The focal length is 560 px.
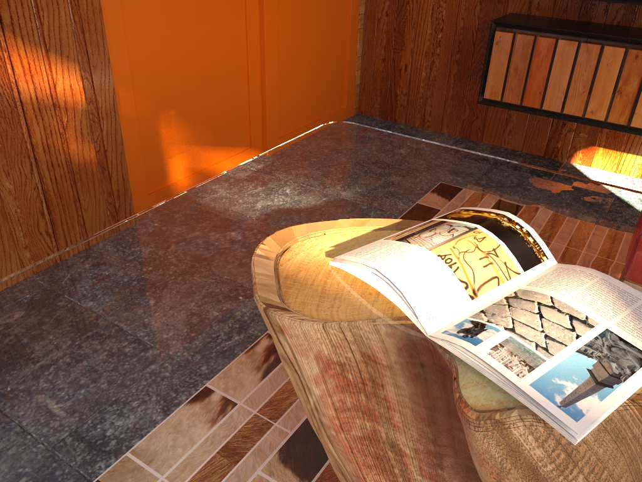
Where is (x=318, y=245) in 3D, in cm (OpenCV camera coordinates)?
(0, 1, 92)

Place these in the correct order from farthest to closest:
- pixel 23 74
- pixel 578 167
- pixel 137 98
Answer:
pixel 578 167 → pixel 137 98 → pixel 23 74

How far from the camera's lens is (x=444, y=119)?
322 cm

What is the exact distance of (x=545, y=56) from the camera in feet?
8.17

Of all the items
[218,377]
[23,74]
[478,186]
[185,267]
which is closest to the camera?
[218,377]

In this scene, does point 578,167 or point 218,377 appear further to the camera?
point 578,167

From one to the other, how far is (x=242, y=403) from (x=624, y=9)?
2691 millimetres

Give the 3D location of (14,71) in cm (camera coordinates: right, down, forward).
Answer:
(-90, -50, 164)

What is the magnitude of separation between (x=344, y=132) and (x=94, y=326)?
2.76 ft

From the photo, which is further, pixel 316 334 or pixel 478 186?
pixel 478 186

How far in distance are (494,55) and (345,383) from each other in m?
2.35

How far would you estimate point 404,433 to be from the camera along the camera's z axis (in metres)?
0.59

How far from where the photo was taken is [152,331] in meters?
0.72

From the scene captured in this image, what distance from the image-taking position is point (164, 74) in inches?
85.8

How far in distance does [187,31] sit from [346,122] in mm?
1105

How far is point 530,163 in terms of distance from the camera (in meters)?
2.90

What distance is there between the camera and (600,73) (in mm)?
2397

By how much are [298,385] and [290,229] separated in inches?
14.4

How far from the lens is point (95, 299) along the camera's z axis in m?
0.78

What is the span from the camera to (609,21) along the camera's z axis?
8.43 feet

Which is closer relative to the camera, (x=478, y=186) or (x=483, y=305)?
(x=483, y=305)

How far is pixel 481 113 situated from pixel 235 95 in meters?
1.39

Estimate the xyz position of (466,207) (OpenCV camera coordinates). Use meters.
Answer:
(0.26, -0.06, 1.00)
